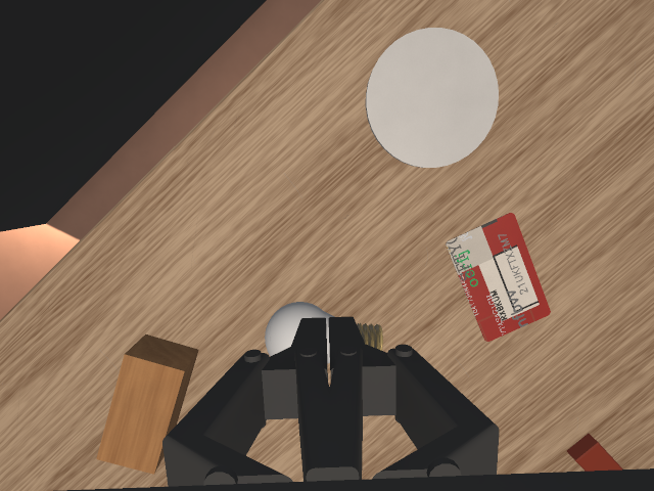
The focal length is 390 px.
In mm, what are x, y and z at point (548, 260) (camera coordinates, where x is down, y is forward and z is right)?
(11, 292, 164)

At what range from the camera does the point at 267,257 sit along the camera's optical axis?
28.4 centimetres

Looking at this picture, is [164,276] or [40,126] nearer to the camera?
[164,276]

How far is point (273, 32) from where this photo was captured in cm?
106.8

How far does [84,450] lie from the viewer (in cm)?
30.5

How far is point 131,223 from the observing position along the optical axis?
276mm

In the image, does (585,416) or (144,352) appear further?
(585,416)

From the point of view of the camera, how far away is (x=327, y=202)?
27.9 cm

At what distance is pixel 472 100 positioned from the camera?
266 mm

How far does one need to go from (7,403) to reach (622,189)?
482mm

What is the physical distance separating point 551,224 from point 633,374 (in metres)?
0.143

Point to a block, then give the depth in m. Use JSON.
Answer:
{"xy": [146, 402], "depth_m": 0.264}

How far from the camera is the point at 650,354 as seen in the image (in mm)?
308

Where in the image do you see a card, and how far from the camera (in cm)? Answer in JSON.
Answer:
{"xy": [499, 277], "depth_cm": 29.2}

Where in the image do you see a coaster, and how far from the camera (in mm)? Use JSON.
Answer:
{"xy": [431, 97], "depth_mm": 265}

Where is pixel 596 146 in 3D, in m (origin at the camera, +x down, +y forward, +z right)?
(-0.070, 0.279, 0.191)

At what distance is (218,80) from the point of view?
1084 millimetres

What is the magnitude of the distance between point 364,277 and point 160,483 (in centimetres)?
23.0

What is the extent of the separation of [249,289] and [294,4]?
40.49 inches
